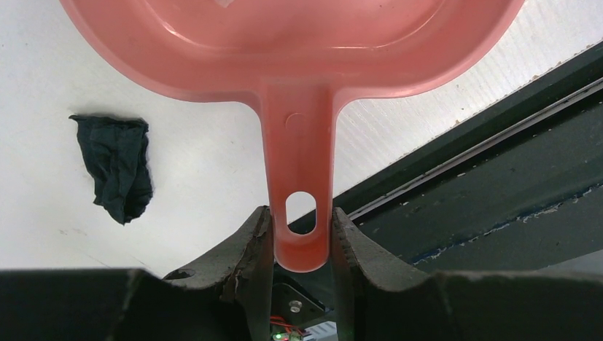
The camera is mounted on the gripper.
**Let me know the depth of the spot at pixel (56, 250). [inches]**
13.1

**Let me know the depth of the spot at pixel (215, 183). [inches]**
9.8

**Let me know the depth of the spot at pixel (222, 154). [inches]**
9.1

